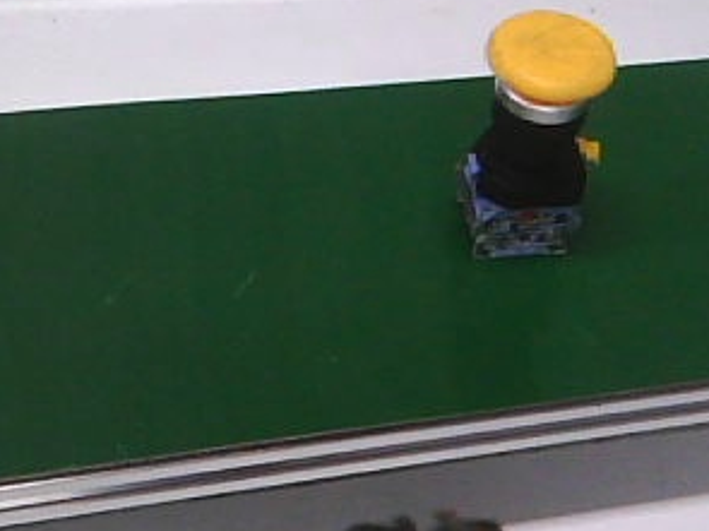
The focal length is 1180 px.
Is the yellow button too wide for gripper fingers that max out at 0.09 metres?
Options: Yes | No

No

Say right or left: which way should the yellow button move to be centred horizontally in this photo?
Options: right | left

left

